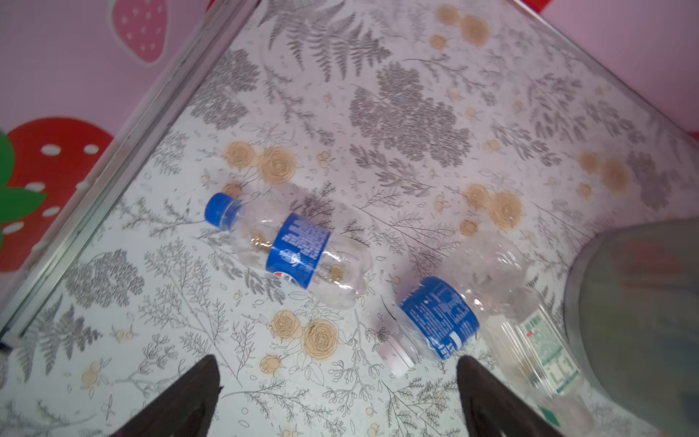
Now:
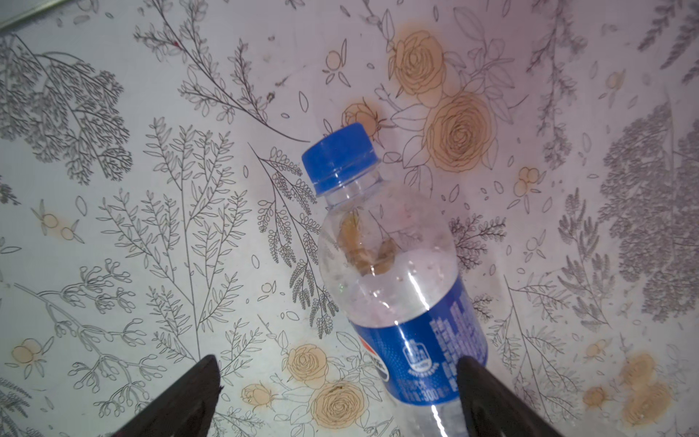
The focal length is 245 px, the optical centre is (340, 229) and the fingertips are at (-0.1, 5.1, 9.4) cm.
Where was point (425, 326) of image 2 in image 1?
[281, 241]
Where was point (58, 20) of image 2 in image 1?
[91, 244]
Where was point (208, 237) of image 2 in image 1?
[194, 290]
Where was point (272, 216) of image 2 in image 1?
[218, 259]
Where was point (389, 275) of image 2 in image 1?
[270, 239]
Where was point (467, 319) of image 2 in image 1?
[303, 228]
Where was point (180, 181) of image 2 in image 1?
[168, 273]
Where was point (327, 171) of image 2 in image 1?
[219, 217]
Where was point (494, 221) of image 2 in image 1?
[324, 185]
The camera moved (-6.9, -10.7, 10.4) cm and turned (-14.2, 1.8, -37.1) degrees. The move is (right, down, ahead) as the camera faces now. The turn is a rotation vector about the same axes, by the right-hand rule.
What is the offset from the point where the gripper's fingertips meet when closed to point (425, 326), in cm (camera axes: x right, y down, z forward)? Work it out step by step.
In image 1: (281, 241)
Lens distortion: small
Without the rotation = (281, 241) rotated by (14.2, -1.8, 37.1) degrees = (295, 141)
Parallax in y = 141 − 326 = -185 px
Pixels from centre = 141 − 229 = -88 px
Depth = (focal length × move down − pixels from centre × move ahead) / parallax = (245 × (-10.7) − (-88) × 10.4) / (-185) = (-2621.5 − (-915.2)) / (-185) = -1706.3 / (-185) = 9.2 cm
Right of the camera ≈ 3.2 cm
Down from the camera ≈ 3.4 cm
From the fingertips = (right, down, depth) − fingertips = (3.2, 3.4, 9.2) − (-0.1, 5.1, 9.4) = (3.3, -1.7, -0.2) cm
If I closed now, would that point be between the fingertips? maybe
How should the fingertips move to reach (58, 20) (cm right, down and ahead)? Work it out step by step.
In image 1: (91, 244)
Lens distortion: small
Without the rotation = (91, 244) rotated by (14.2, -1.8, 37.1) degrees = (116, 7)
Parallax in x = 116 − 58 = 58 px
Pixels from centre = 116 − 340 = -224 px
Depth = (focal length × move right − pixels from centre × move ahead) / parallax = (245 × (-6.9) − (-224) × 10.4) / 58 = (-1690.5 − (-2329.6)) / 58 = 639.1 / 58 = 11.0 cm
Right of the camera ≈ -12.6 cm
Down from the camera ≈ -8.8 cm
From the fingertips = (right, down, depth) − fingertips = (-12.6, -8.8, 11.0) − (-0.1, 5.1, 9.4) = (-12.5, -13.9, 1.6) cm
If I closed now, would that point be between the fingertips? no
